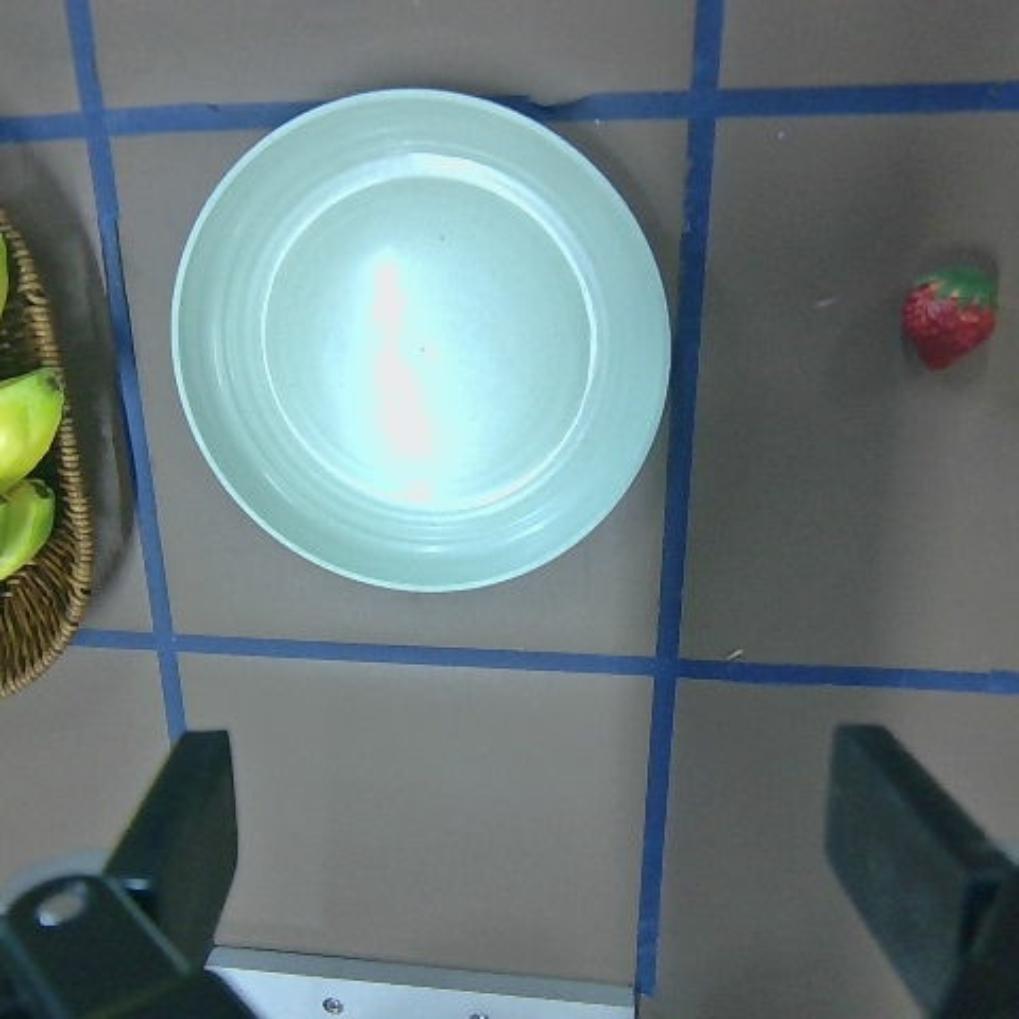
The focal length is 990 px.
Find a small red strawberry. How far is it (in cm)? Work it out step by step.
Location: (947, 306)
Edges: (928, 277), (975, 347)
Size in pixels = √((975 - 928)² + (347 - 277)²) = 84 px
Real size ≈ 3.0 cm
Depth = focal length × real size / size in pixels = 990 × 3.0 / 84 = 35.4 cm
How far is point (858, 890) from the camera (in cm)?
13.4
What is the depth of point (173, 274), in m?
0.415
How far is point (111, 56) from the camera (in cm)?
38.8
